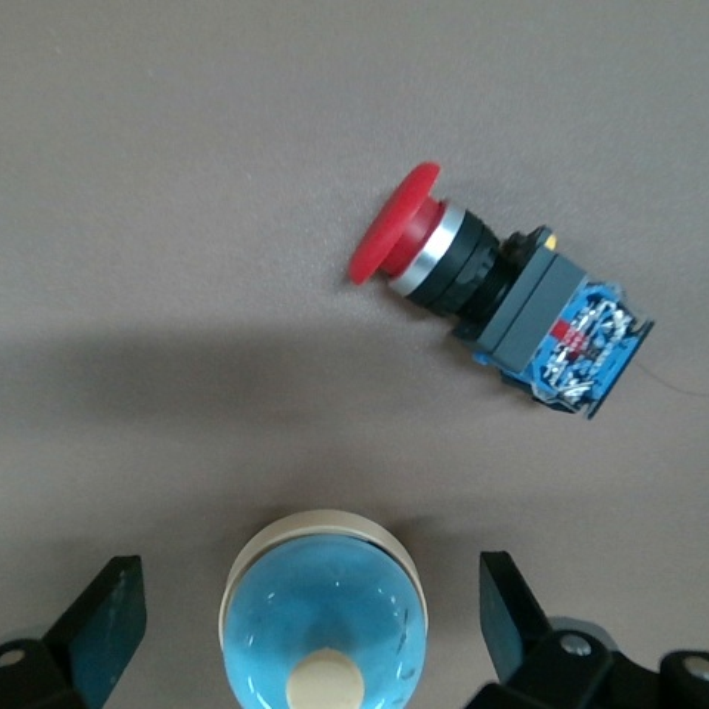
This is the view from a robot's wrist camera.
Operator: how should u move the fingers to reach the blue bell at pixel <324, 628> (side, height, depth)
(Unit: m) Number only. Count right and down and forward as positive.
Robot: (0.004, 0.010, -0.015)
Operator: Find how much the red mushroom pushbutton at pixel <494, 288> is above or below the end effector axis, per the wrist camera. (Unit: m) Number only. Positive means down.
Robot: -0.079
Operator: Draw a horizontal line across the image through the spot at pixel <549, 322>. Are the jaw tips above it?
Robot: no
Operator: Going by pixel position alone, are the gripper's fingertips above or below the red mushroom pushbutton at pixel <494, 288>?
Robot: below
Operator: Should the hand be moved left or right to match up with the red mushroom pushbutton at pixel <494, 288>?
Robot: right
